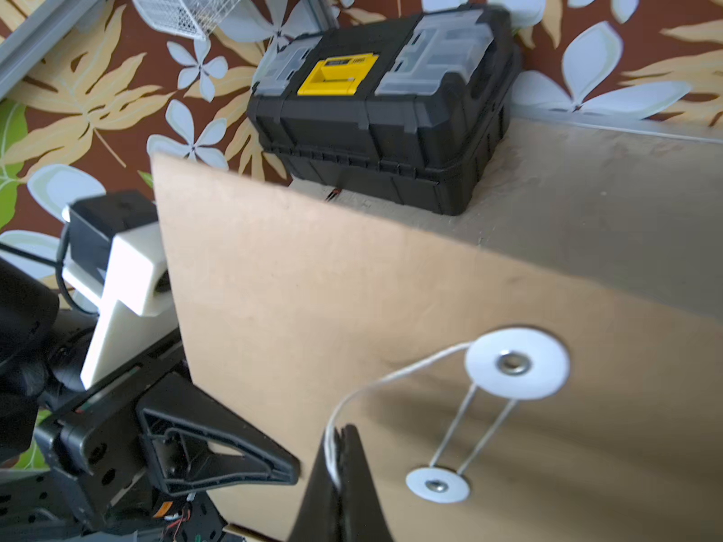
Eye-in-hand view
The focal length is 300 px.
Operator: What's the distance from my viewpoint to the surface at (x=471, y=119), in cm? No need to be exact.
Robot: approximately 37 centimetres
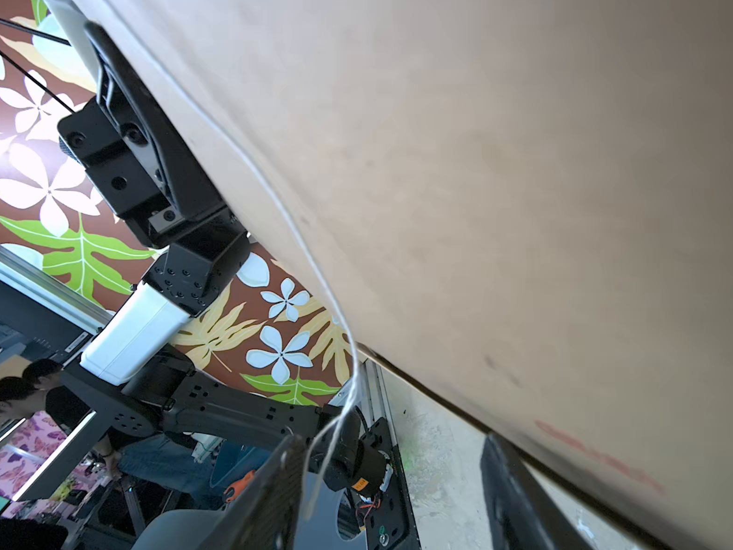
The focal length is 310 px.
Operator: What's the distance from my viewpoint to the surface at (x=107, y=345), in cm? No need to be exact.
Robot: approximately 37 centimetres
